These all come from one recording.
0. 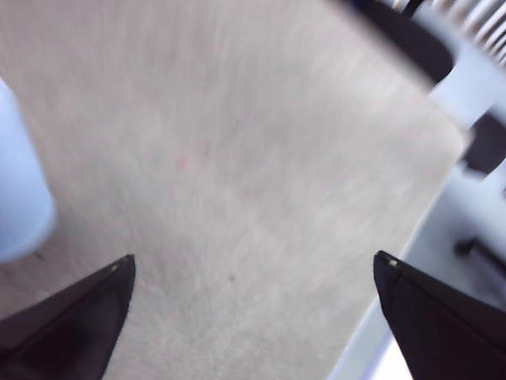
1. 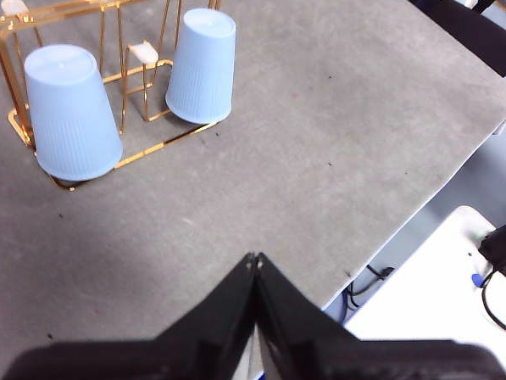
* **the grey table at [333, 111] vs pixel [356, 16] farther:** pixel [356, 16]
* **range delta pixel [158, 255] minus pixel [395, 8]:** -41.3 centimetres
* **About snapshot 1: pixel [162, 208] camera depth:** 44.8 centimetres
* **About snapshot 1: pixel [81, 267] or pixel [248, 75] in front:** pixel [81, 267]
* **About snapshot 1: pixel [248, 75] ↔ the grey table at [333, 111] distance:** 14.7 centimetres
